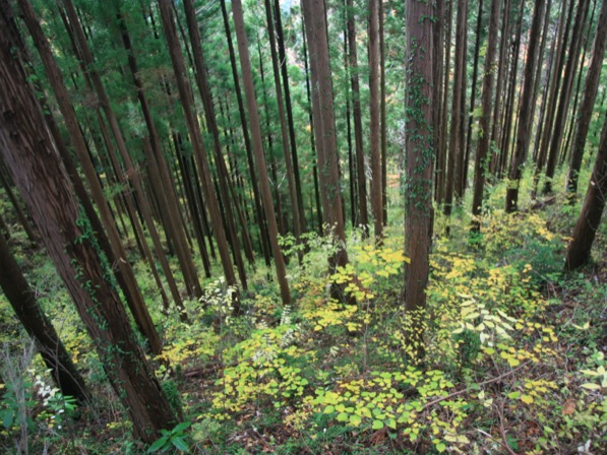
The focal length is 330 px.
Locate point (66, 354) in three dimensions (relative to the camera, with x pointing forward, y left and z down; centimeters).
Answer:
(580, 386, 210)

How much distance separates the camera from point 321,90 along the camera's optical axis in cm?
697

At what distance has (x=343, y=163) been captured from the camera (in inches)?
890

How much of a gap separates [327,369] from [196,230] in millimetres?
13543

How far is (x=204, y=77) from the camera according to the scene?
9.10m

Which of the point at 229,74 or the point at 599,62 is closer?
the point at 599,62

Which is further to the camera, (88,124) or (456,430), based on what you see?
(88,124)

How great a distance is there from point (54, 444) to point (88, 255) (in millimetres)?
2802

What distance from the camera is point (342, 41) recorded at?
12.7 meters

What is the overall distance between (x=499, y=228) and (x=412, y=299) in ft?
16.4

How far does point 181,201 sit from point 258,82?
1398cm

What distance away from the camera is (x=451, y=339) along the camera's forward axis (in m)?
4.68

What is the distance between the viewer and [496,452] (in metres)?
3.09

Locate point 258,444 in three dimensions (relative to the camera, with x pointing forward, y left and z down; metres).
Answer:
(4.34, 0.56, 2.84)

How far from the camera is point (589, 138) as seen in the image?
658 inches

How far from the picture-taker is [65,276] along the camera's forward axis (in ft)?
11.2

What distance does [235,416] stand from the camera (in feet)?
16.8

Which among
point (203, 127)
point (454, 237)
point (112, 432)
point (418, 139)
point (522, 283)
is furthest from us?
point (203, 127)

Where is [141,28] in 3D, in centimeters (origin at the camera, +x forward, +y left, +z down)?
(809, 372, -466)

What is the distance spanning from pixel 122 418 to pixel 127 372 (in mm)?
1927

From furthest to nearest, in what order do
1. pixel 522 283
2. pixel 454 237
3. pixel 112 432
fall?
pixel 454 237 → pixel 522 283 → pixel 112 432

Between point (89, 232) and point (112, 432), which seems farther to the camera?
point (112, 432)

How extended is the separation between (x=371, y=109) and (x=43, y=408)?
8946mm
